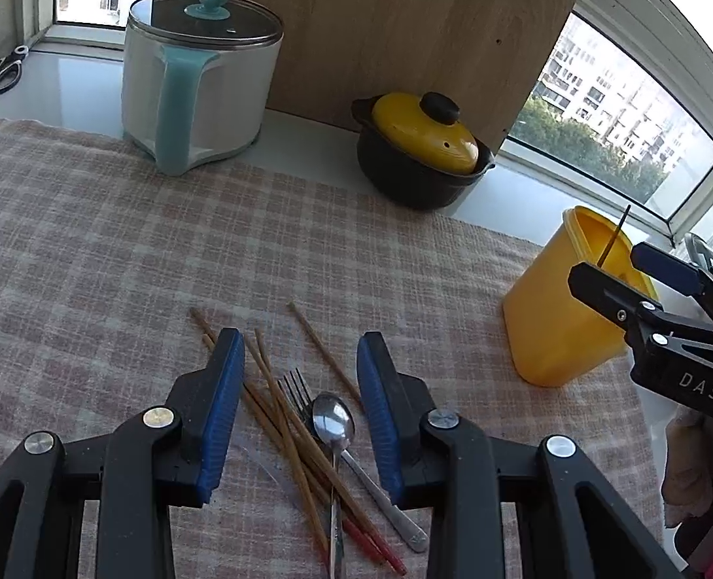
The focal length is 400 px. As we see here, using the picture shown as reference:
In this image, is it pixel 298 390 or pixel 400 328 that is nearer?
pixel 298 390

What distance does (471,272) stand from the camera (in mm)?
461

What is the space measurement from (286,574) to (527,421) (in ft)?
0.875

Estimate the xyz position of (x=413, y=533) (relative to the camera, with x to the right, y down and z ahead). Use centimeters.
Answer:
(5.0, 18.8, 26.9)

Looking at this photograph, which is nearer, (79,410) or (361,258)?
(79,410)

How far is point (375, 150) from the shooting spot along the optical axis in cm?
44.5

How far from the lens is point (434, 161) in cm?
42.7

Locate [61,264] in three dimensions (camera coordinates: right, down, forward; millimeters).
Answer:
(-245, -14, 272)

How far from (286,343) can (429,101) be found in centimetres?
31.6

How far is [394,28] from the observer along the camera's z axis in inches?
17.29

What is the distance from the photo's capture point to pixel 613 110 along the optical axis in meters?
0.651

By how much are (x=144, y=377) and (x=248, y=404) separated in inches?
3.08

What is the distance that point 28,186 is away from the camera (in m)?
0.292

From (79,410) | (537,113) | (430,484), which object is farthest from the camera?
(537,113)

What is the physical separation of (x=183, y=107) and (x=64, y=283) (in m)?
0.180

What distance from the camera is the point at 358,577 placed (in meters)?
0.237

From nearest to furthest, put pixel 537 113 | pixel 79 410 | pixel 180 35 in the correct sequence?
pixel 79 410, pixel 180 35, pixel 537 113

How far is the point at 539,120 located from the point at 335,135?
1.414 ft

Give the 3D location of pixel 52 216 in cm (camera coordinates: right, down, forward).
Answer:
(-27.7, -6.0, 29.0)

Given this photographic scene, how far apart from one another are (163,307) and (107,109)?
0.983ft

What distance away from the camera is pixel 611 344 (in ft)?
1.036

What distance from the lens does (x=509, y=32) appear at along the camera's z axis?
1.463ft
